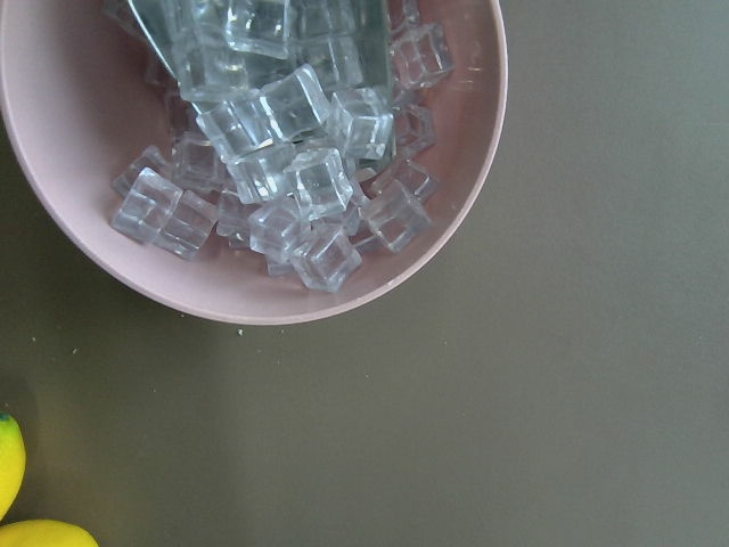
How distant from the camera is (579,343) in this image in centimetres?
34.9

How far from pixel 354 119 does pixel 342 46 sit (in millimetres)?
31

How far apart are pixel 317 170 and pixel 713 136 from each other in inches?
10.49

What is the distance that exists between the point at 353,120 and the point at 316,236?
0.179 feet

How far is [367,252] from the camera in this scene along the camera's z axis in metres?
0.255

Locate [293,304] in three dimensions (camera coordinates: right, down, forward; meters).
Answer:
(-0.033, 0.015, 0.240)

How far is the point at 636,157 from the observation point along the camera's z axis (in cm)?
33.0

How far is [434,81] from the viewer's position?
0.264 metres

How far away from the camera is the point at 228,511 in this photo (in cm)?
34.5

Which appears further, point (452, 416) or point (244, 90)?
point (452, 416)

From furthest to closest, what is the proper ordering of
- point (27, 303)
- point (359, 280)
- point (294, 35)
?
point (27, 303) → point (359, 280) → point (294, 35)

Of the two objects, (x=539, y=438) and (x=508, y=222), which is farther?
(x=539, y=438)

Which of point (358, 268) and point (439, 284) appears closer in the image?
point (358, 268)

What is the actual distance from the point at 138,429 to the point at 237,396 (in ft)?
0.213

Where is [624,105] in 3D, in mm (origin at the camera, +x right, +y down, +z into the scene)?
(159, -102, 323)

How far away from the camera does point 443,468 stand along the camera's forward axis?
0.355m

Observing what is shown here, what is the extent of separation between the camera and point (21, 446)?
0.992 ft

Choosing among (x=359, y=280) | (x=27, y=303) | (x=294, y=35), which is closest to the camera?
(x=294, y=35)

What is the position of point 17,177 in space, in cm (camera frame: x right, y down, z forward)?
(-19.7, -5.4, 29.8)

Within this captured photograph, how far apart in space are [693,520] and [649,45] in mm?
332

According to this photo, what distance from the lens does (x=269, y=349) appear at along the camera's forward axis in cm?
32.9

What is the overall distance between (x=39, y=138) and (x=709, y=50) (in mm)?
369

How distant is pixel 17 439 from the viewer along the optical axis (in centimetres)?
29.9
